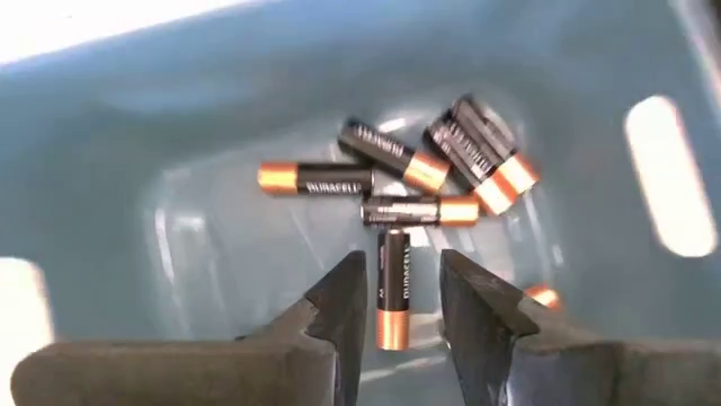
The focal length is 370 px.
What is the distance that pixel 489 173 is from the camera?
0.152m

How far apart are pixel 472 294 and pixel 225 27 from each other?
9.2 cm

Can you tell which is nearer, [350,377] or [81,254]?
[350,377]

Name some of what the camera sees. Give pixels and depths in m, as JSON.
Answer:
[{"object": "copper-ended dark battery", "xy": [392, 287], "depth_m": 0.148}]

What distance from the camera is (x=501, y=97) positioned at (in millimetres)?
160

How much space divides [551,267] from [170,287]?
16.9 centimetres

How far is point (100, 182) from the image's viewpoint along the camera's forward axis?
0.134 m

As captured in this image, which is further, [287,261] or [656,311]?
[287,261]

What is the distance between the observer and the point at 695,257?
0.112 metres

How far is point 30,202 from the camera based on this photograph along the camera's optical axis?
0.110 meters

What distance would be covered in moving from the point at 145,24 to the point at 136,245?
0.095 metres

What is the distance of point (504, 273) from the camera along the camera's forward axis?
15.9cm

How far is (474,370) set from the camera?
77mm

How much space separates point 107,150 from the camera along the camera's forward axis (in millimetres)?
129

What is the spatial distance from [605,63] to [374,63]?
7.6 cm

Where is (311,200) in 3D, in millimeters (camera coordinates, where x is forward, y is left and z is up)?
(164, 24, 3)

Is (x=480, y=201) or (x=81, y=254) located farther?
(x=480, y=201)

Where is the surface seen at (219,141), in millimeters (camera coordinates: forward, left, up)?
(154, 62, 27)
